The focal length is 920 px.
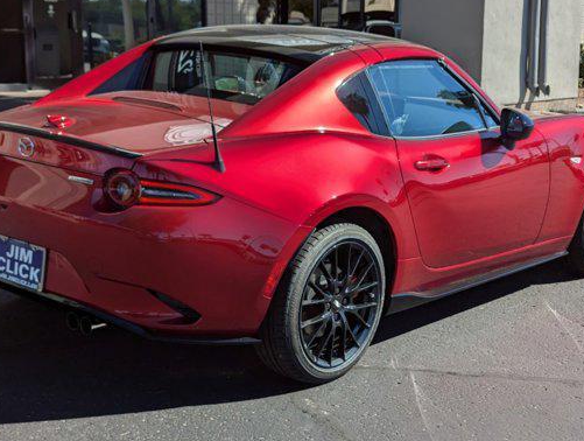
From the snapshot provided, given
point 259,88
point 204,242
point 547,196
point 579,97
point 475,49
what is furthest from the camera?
point 579,97

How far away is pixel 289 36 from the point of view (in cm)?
479

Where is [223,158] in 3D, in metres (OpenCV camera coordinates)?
(-0.28, -0.25, 3.71)

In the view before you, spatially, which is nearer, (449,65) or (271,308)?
(271,308)

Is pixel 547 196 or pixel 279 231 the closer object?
pixel 279 231

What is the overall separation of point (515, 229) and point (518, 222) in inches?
1.6

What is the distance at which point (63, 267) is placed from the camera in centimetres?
377

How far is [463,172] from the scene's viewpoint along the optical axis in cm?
461

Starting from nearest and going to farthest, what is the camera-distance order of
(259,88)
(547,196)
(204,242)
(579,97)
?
1. (204,242)
2. (259,88)
3. (547,196)
4. (579,97)

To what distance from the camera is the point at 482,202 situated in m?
4.73

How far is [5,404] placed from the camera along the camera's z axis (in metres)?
3.81

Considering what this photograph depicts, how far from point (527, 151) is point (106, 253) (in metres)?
2.53

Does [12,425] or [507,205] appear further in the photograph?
[507,205]

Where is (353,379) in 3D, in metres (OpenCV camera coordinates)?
(0.28, 0.73, 4.20)

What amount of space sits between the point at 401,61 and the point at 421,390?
1.67 m

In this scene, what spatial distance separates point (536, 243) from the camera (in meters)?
5.27

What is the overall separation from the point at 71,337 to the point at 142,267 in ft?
3.98

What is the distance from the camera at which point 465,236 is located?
184 inches

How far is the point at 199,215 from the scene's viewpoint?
141 inches

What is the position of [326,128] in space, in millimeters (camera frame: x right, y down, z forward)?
(155, -406, 4096)

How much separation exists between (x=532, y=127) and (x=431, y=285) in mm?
1018

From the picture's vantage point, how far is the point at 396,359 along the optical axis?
4.45m

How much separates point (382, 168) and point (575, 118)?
200 centimetres
